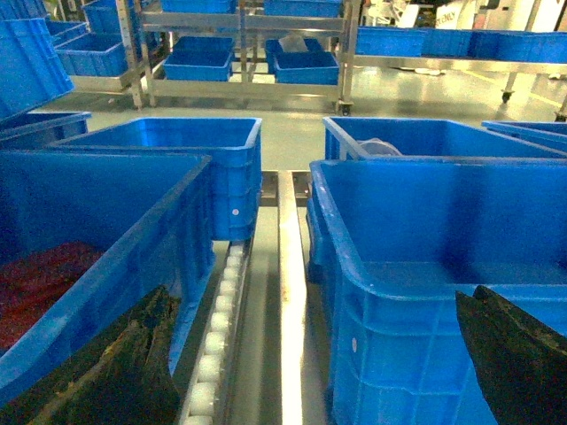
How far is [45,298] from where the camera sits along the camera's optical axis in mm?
402

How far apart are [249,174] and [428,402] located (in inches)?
17.10

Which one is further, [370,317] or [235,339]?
[235,339]

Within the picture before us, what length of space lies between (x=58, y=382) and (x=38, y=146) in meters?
0.84

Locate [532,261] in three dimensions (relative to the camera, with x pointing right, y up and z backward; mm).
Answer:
(380, -66, -558)

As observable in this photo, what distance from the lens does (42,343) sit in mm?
158

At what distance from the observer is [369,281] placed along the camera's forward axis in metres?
0.21

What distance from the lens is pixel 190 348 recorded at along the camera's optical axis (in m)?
0.41

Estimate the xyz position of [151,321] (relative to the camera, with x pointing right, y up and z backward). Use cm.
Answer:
(-3.3, -2.4, -8.3)

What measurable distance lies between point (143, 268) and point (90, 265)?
0.23m

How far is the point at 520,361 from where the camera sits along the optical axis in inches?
3.10

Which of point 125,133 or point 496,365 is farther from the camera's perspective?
point 125,133

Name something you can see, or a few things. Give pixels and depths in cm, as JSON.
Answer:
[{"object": "white-roller flow-rack shelf", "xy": [216, 341], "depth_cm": 40.1}]

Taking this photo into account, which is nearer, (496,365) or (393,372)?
(496,365)

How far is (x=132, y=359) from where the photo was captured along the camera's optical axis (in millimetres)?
74

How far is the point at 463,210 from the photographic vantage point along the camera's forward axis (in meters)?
0.53

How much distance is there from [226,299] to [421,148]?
2.344 feet

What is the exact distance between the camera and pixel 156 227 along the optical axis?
0.987 feet
